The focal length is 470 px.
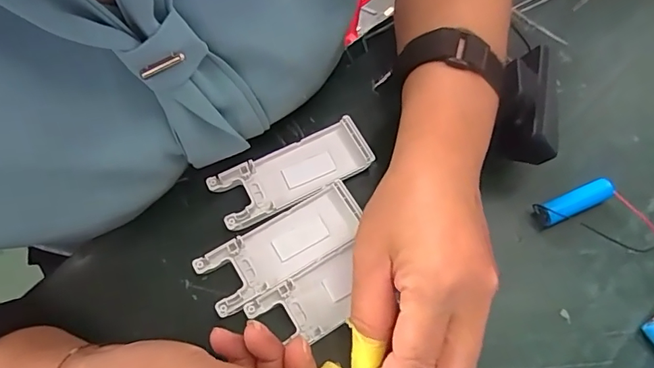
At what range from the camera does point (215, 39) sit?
0.253 meters

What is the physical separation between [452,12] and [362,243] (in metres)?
0.155

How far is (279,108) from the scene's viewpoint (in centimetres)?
30.6

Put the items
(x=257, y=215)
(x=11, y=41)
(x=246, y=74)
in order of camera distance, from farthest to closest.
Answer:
(x=257, y=215)
(x=246, y=74)
(x=11, y=41)

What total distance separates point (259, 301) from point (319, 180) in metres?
0.089

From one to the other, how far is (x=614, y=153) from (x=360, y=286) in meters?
0.221

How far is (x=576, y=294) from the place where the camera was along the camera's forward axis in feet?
0.965

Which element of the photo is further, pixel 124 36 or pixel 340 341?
pixel 340 341

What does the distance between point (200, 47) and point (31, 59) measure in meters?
0.077

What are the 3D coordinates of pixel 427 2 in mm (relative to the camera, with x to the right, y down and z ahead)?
(63, -114, 299)

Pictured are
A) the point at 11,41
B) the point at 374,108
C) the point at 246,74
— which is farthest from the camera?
the point at 374,108

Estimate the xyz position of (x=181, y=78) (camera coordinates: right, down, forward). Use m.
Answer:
(-0.077, -0.056, 0.250)

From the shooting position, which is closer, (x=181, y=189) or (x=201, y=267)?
(x=201, y=267)

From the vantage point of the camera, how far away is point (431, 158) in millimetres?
243

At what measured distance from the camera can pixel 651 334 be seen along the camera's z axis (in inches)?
10.87

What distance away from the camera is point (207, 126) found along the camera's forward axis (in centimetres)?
27.1

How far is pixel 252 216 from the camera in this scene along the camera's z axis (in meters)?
0.306

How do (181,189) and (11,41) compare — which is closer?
(11,41)

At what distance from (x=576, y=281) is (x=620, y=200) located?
61 millimetres

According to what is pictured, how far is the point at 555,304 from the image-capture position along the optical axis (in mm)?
293

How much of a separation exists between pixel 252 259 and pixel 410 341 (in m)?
0.121

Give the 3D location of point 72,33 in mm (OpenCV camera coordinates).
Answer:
(-115, -68, 213)

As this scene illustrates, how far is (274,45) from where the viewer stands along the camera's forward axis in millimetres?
277
